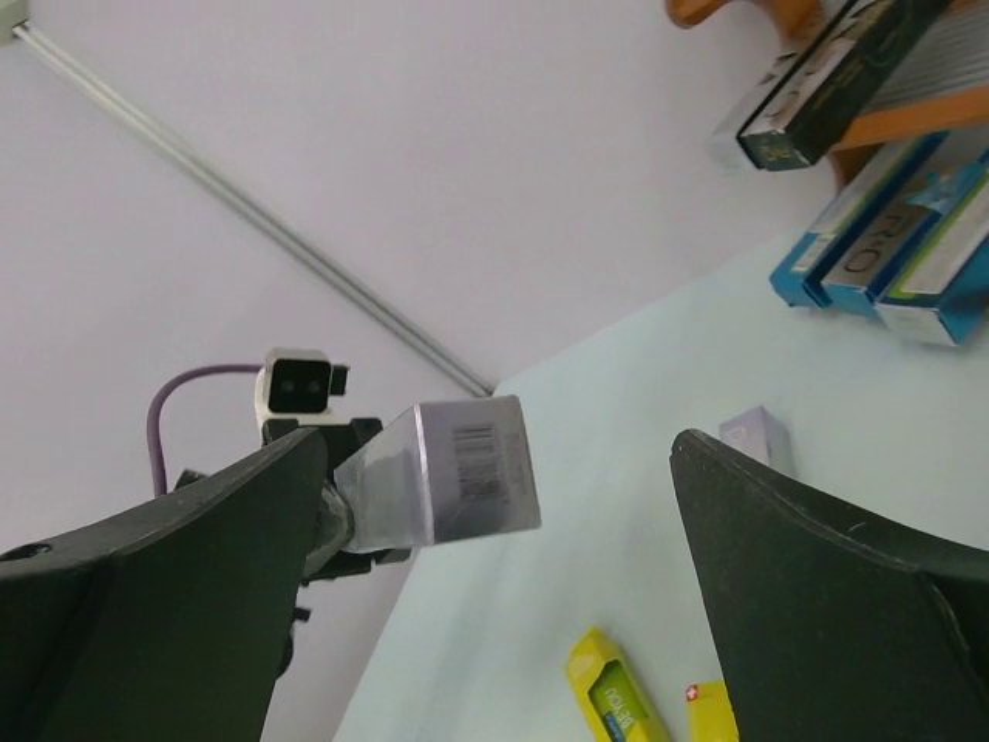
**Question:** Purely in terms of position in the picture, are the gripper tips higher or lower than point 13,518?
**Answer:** higher

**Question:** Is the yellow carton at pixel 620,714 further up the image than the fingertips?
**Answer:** no

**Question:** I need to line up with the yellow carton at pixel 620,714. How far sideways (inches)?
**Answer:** 3.5 right

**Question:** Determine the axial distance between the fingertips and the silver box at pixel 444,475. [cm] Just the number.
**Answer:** 0.7

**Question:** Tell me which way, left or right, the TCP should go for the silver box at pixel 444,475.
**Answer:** left

